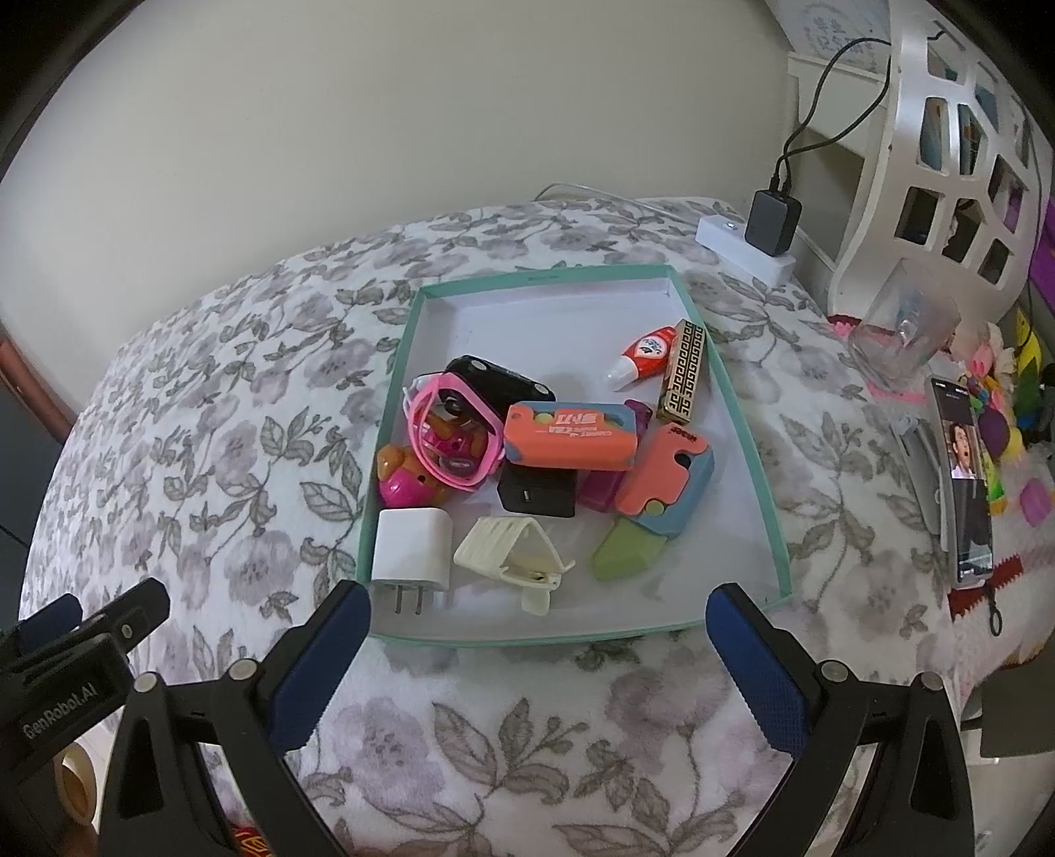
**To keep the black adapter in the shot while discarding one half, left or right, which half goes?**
Left.

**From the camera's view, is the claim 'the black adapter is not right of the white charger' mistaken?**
Yes.

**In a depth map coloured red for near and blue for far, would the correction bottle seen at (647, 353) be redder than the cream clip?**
No.

